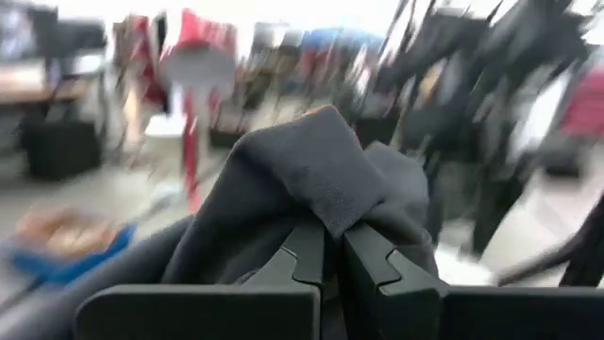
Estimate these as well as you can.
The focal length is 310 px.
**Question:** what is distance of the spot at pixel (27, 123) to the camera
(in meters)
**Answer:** 2.77 m

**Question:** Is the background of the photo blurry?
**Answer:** Yes, the background is blurred.

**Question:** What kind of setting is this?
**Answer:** A bright, cluttered indoor workspace

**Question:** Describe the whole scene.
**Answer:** A black gripper at the bottom of the view is at a bunched piece of dark grey fabric. Behind it is a bright, blurry, cluttered room with a red upright object on the left and dark equipment-like shapes on the right. A blue container with something brownish in it is at the lower left.

